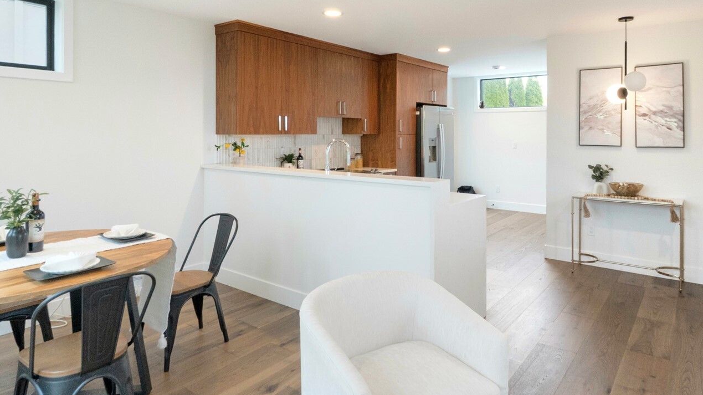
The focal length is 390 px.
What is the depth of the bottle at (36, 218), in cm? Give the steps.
Opposite edges: (35, 191), (35, 252)
True size ≈ 33.3 cm
Size in pixels = 252 - 191 = 61 px
Distance = focal length · true size / size in pixels = 390 · 33.3 / 61 = 212.9 cm
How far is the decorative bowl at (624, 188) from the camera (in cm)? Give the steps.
Opposite edges: (609, 185), (643, 186)
True size ≈ 34.0 cm
Size in pixels = √((643 - 609)² + (186 - 185)²) = 34 px
Distance = focal length · true size / size in pixels = 390 · 34.0 / 34 = 390.0 cm
